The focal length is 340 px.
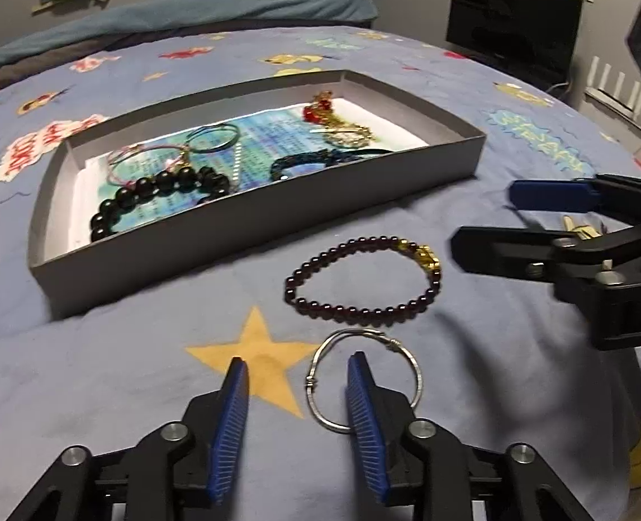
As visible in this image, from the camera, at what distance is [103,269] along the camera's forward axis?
0.430ft

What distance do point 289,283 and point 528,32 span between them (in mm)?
1655

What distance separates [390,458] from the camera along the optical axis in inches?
2.68

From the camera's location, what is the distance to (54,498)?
4.4 centimetres

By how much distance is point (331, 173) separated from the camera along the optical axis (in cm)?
16.7

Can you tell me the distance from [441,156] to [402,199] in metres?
0.04

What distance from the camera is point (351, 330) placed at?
0.471 ft

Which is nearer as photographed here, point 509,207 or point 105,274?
point 105,274

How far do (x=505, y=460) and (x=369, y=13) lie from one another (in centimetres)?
143.8

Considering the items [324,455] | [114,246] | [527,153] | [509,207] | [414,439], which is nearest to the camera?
[414,439]

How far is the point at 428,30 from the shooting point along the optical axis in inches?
63.62

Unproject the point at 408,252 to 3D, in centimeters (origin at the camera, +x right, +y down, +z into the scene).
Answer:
(4.5, -0.4, 17.2)

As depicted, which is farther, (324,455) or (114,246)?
(114,246)

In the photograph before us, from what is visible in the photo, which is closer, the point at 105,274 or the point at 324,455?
the point at 324,455

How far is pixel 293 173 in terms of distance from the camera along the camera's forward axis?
0.23m

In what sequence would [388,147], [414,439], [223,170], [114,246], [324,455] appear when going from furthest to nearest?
1. [388,147]
2. [223,170]
3. [114,246]
4. [324,455]
5. [414,439]

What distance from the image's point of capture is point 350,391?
0.381 ft

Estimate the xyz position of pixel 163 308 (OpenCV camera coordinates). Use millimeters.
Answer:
(-69, 21, 140)

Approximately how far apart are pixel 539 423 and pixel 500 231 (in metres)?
0.09

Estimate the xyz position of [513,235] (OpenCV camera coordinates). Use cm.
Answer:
(6.7, -0.9, 10.7)

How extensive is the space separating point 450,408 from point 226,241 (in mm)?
124

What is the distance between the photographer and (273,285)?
15.5 cm

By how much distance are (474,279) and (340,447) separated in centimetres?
10.5
